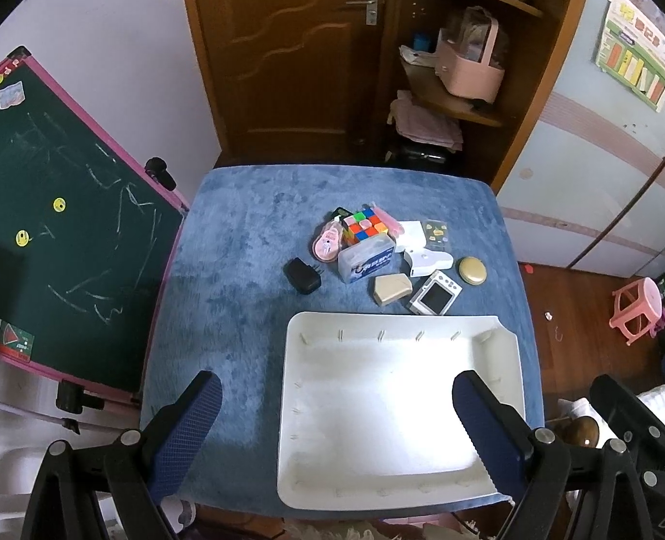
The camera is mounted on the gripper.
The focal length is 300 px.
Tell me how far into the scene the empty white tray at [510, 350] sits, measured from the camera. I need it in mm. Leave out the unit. 351
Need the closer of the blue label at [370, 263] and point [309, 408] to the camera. point [309, 408]
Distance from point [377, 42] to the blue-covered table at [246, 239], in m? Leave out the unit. 1.091
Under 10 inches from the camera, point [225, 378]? No
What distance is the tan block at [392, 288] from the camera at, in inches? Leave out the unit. 17.8
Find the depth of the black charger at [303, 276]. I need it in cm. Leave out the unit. 46.2
